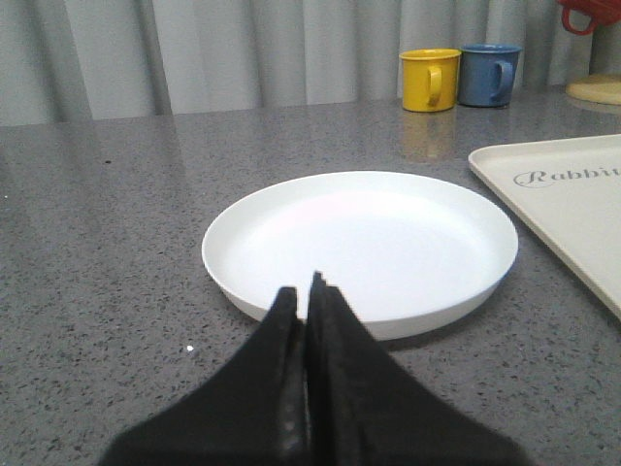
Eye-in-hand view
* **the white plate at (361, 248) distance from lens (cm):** 30.6
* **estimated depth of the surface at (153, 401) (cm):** 20.1
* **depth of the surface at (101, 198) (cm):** 41.5
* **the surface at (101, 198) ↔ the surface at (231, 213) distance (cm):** 15.6
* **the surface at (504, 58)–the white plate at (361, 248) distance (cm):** 38.8
